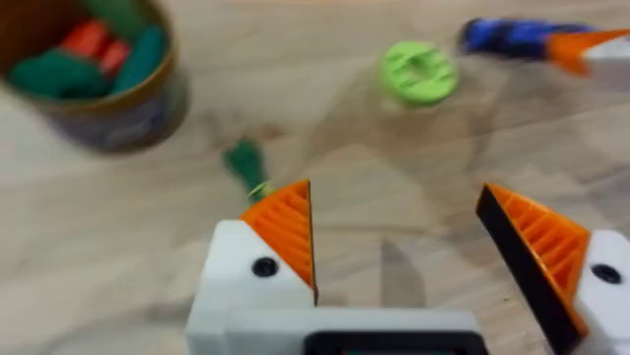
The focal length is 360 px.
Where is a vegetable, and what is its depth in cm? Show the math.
Pixel: (244, 163)
Edge pixels: (237, 177), (263, 161)
Span in pixels = sqrt((263 - 237)^2 + (177 - 161)^2) = 31 px
Real span: about 3.1 cm
Distance from the camera = focal length * real span / span in pixels = 360 * 3.1 / 31 = 36.0 cm
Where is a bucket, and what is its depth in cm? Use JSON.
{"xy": [90, 73], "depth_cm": 29.3}
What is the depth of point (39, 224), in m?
0.32
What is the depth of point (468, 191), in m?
0.39
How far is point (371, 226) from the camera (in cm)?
36.4
